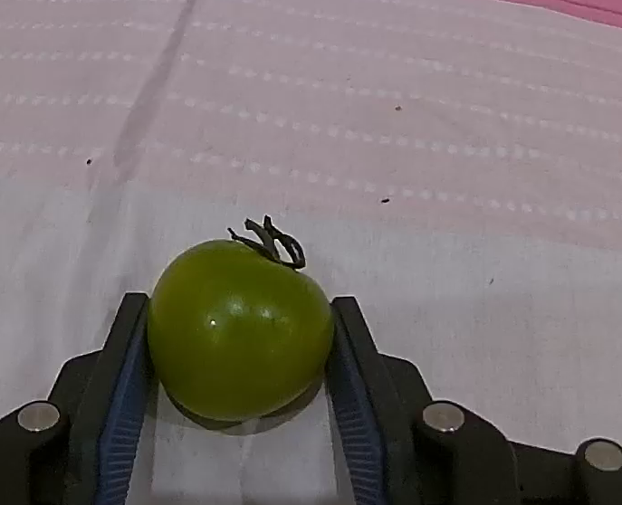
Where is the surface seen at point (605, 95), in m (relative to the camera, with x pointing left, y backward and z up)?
(-0.118, -0.192, 0.056)

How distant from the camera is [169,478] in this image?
0.108 meters

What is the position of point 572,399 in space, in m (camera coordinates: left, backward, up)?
(-0.067, -0.128, -0.039)

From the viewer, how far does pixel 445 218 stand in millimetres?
152

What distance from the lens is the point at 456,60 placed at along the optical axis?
0.190 metres

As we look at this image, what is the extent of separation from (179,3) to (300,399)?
5.88 inches

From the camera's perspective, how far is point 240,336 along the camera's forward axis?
0.099 m

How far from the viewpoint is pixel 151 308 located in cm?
10.8

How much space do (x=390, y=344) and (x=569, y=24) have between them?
0.175 metres

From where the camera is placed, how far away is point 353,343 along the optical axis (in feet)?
0.340

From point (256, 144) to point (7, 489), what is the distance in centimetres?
11.7

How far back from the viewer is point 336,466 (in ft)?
0.377

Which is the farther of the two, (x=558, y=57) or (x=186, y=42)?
(x=558, y=57)

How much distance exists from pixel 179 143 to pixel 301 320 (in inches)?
2.97

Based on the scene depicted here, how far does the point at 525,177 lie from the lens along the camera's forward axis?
0.164 metres

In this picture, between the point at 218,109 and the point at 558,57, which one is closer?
the point at 218,109

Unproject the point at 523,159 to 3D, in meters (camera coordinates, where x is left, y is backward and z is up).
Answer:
(-0.068, -0.168, 0.027)

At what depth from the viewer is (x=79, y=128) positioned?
153 mm

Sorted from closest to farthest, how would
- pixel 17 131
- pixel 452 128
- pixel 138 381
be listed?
pixel 138 381 < pixel 17 131 < pixel 452 128

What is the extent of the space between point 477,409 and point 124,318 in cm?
8.2

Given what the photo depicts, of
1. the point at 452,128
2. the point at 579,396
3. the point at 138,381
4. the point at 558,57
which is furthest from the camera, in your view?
the point at 558,57

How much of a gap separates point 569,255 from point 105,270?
0.127 meters
